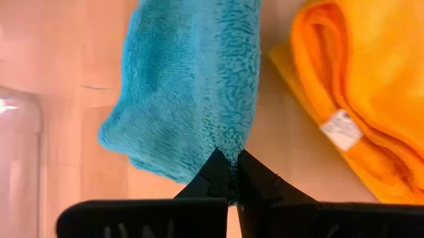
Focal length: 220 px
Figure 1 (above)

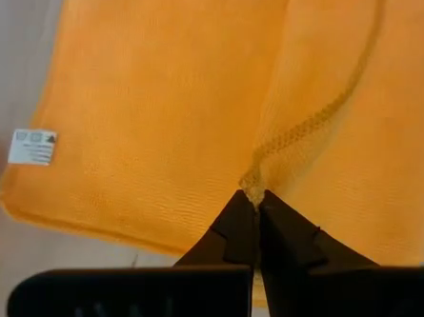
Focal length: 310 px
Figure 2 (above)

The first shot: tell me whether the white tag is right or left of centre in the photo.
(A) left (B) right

B

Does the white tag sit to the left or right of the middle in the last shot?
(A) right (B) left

B

